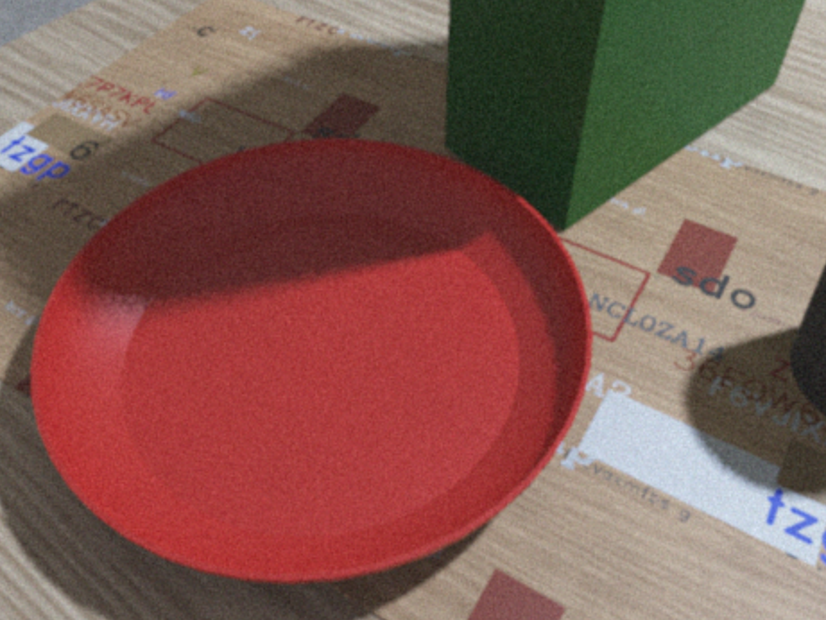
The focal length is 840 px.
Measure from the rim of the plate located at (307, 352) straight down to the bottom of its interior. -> Approx. 0.02 m
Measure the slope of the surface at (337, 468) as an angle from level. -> Approx. 0 deg
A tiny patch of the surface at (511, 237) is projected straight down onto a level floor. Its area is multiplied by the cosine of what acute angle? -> Approx. 45 deg
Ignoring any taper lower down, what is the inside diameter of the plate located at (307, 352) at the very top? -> Approx. 0.17 m
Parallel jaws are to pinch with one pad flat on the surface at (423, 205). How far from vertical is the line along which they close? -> Approx. 36 deg
